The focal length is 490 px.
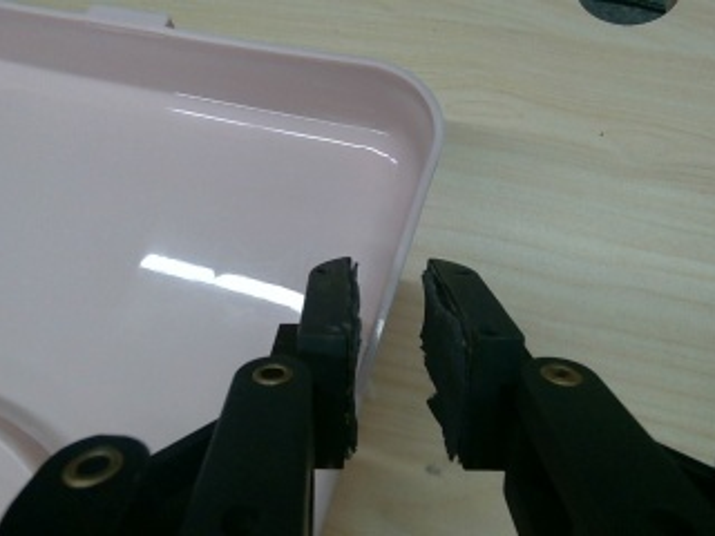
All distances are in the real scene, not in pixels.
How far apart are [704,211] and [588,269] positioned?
5.6cm

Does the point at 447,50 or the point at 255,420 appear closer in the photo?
the point at 255,420

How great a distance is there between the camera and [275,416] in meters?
0.06

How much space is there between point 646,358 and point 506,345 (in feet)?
0.52

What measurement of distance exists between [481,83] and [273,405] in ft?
0.73

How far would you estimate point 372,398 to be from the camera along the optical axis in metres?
0.21

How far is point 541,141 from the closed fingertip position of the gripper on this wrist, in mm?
158

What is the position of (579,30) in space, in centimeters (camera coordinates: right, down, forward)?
(11.1, -11.9, 24.4)

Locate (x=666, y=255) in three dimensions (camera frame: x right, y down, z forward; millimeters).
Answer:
(132, -5, 209)

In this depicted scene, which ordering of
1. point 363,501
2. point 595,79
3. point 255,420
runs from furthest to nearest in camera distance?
point 595,79
point 363,501
point 255,420

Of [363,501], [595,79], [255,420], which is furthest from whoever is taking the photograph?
[595,79]

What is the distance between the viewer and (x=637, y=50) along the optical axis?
0.24 m

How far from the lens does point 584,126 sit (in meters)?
0.23

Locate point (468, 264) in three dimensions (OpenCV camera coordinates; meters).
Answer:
(0.050, -0.002, 0.221)

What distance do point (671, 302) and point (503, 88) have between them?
0.12 m

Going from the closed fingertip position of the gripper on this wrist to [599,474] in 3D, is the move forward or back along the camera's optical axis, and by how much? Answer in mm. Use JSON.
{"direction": "back", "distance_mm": 60}

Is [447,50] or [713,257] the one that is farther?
[447,50]

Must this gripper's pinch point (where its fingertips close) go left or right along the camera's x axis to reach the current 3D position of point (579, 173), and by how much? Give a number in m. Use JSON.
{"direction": "right", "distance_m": 0.095}

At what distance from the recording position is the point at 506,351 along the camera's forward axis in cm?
7.5

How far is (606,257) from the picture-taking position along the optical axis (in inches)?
8.38

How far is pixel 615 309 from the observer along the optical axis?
207mm

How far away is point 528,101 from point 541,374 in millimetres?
200

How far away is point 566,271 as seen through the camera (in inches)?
8.41

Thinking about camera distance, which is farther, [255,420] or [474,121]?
[474,121]

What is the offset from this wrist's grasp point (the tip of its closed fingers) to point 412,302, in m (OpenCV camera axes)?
(0.018, 0.009, 0.107)

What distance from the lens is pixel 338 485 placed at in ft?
0.67

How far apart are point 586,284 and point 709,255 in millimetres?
52
